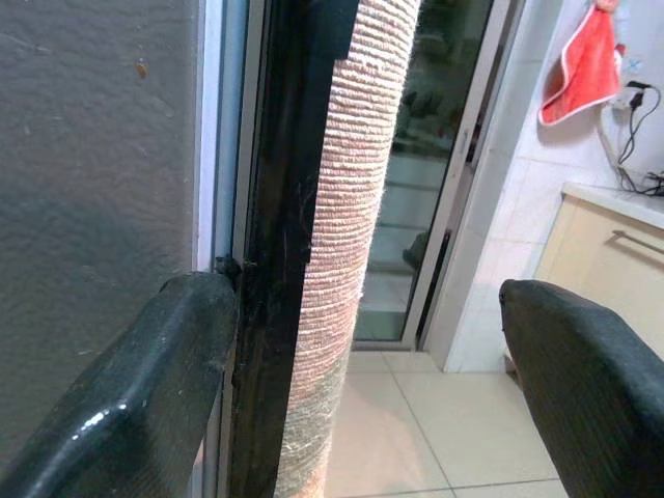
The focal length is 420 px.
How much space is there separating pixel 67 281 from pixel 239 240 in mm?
45

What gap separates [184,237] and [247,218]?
2.2 cm

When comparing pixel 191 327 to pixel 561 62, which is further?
pixel 561 62

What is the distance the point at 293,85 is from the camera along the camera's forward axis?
7.8cm

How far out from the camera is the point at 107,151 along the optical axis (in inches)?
3.47

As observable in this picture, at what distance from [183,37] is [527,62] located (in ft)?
4.190

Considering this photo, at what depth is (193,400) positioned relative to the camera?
0.075 m

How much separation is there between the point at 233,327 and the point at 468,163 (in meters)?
1.301

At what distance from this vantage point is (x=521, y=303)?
92 mm

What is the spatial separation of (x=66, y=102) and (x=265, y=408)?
0.080 m

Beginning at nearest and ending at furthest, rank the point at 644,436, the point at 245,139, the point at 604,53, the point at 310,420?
the point at 644,436
the point at 245,139
the point at 310,420
the point at 604,53

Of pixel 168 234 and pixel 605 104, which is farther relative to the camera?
pixel 605 104

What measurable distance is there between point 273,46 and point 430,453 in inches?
48.06

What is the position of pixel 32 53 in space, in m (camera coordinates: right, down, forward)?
(-0.056, -0.036, 0.079)

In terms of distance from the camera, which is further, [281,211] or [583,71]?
[583,71]

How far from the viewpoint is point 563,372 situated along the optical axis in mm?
75

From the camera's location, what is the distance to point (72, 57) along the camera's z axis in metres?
0.079

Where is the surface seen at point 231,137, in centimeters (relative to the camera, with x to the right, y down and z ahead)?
(-2.0, -2.2, 8.3)

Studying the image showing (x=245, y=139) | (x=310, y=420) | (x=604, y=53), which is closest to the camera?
(x=245, y=139)

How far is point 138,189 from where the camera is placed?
9.4cm

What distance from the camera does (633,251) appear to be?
1074mm

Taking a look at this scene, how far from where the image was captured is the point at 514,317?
9.5cm

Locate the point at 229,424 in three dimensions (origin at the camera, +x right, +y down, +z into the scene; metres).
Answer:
(-0.026, 0.043, 0.105)
